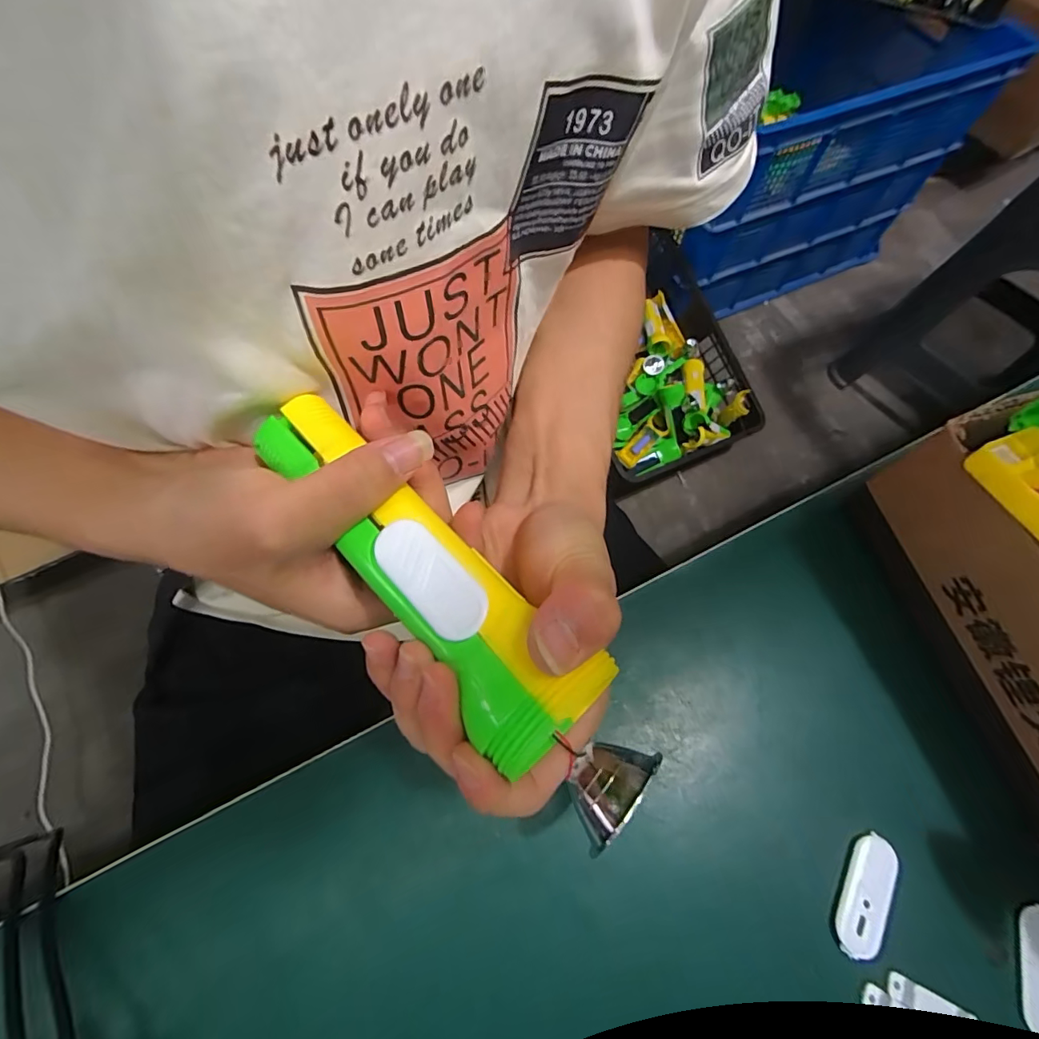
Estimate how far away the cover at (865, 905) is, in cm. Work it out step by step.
Endpoints: (880, 835), (851, 959)
Real span ≈ 5.8 cm
Span in pixels = √((880 - 851)² + (959 - 835)²) = 127 px
Focal length ≈ 500 px
Distance = focal length × real span / span in pixels = 500 × 5.8 / 127 = 22.8 cm
